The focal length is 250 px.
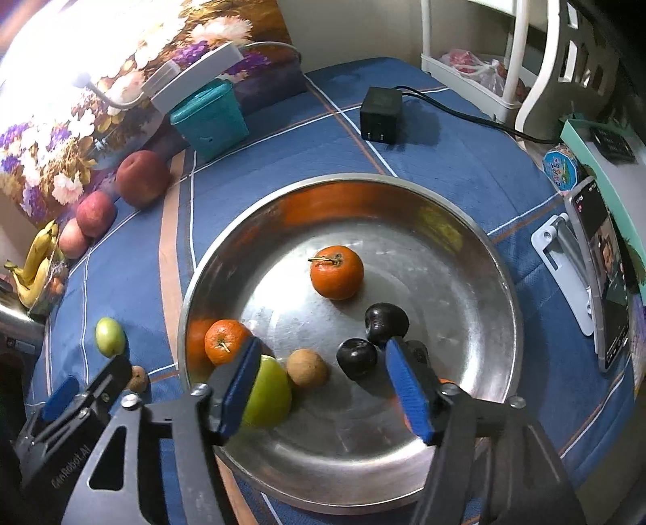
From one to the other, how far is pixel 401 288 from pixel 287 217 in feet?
0.337

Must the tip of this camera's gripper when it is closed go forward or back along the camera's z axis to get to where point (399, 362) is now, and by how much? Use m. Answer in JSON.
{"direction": "back", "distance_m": 0.039}

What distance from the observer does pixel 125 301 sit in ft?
0.710

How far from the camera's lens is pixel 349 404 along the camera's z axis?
0.495ft

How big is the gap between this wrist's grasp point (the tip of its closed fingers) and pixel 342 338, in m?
0.042

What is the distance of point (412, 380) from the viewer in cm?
7.7

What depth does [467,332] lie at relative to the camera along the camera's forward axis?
14.8 cm

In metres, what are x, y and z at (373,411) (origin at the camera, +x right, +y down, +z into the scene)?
(0.035, 0.090, 0.146)

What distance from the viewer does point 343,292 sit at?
15.8 cm

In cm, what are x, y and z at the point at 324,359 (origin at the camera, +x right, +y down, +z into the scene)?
(0.2, 5.6, 16.5)

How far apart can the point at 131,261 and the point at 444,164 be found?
0.365 metres

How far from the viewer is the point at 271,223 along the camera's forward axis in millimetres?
188

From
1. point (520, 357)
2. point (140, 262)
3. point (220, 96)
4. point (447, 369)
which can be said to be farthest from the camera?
point (140, 262)

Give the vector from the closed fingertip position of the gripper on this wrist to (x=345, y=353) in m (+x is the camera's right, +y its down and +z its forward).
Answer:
(0.013, 0.010, 0.016)

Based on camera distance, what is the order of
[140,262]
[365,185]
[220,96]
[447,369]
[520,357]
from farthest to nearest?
[140,262] > [220,96] > [365,185] > [447,369] > [520,357]

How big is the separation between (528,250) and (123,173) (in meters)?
0.446

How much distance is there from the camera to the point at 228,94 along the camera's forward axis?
0.683 feet

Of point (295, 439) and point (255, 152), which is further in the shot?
point (255, 152)

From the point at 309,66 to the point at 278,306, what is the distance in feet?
1.362

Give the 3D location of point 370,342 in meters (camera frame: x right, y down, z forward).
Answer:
(0.031, 0.041, 0.151)

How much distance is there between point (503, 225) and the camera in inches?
6.76

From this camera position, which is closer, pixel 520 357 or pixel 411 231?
pixel 520 357

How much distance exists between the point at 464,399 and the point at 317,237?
0.159 meters

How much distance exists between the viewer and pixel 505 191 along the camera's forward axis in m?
0.182

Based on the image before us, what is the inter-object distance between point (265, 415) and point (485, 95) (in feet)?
1.581

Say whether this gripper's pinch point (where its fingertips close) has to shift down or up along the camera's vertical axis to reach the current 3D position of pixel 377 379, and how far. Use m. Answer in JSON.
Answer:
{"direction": "down", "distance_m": 0.032}
